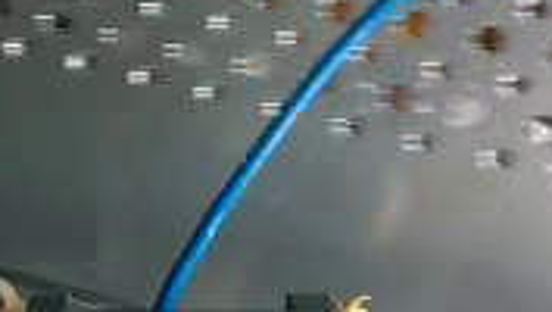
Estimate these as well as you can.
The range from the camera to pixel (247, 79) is 27.0 cm.
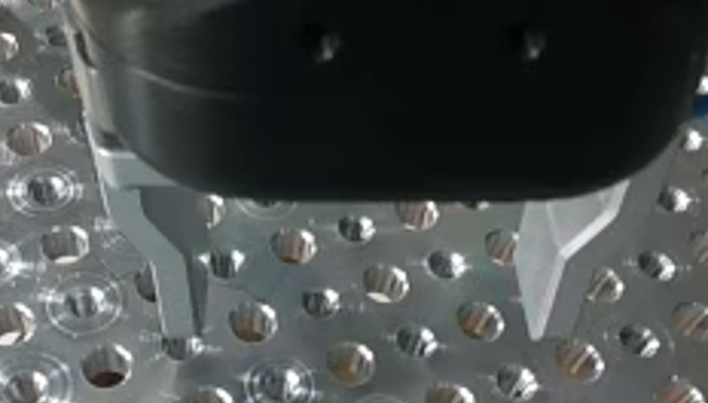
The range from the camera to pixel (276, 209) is 19.2 cm.
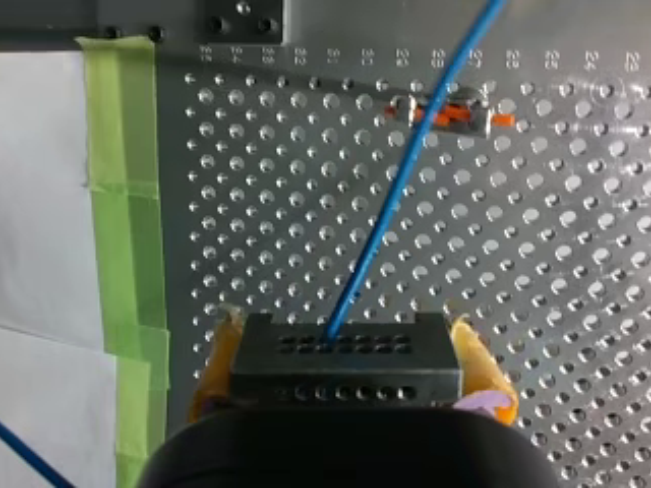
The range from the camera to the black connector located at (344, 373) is 10.6 cm.
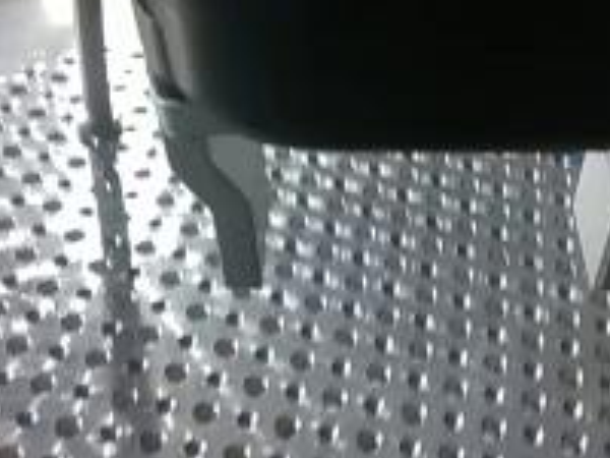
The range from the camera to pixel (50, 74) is 45.2 cm.
